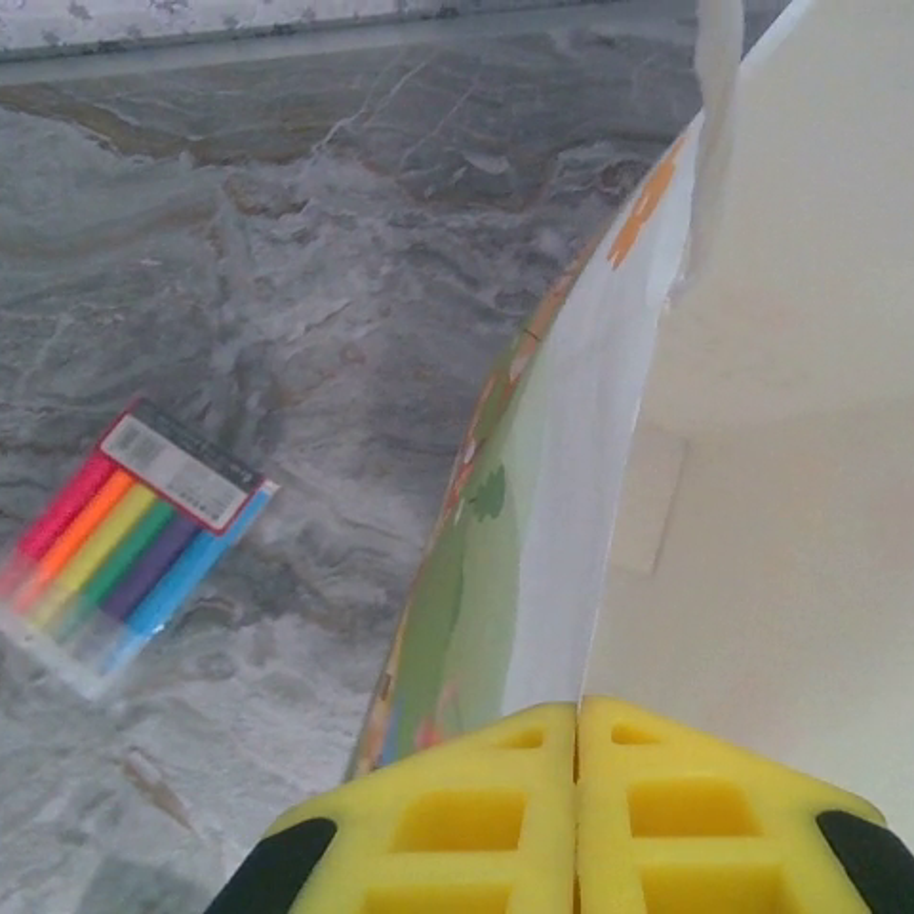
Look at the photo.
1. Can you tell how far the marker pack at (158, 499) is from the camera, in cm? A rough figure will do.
39 centimeters
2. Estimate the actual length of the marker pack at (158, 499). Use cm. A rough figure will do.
13 centimeters
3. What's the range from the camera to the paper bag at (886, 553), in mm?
306 millimeters
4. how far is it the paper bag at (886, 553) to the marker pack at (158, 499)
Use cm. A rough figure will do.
35 centimeters
